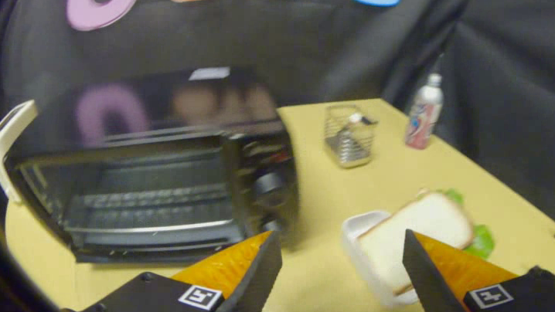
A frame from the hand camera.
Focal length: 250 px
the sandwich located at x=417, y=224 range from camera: 8.6 in
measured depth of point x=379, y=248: 9.4 in
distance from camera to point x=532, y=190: 20.3 in
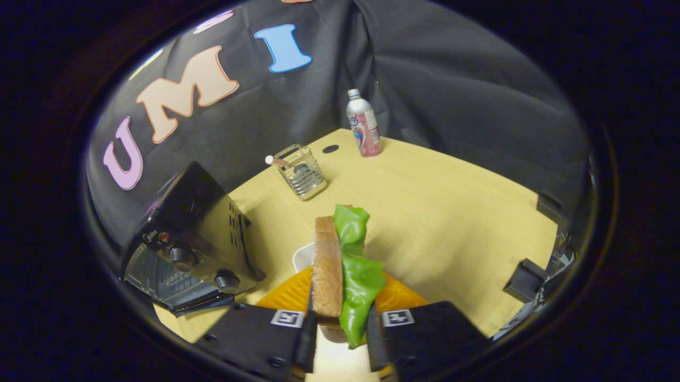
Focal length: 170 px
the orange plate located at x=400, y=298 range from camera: 3.2 in
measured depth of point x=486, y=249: 6.8 in
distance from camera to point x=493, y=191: 9.6 in
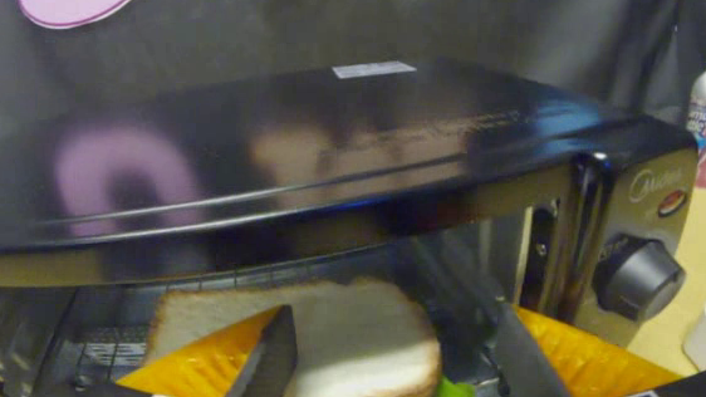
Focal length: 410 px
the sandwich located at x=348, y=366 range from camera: 5.3 in
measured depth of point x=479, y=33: 22.3 in
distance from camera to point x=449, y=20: 21.5 in
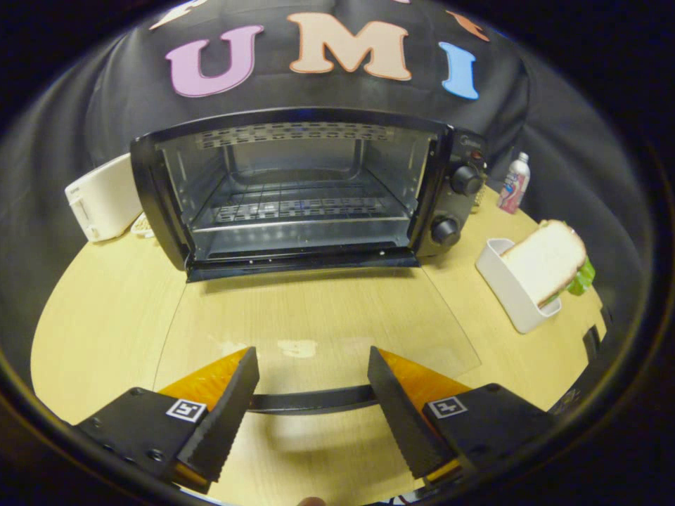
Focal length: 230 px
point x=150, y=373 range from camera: 5.3 in
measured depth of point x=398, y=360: 4.7 in
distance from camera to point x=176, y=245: 7.7 in
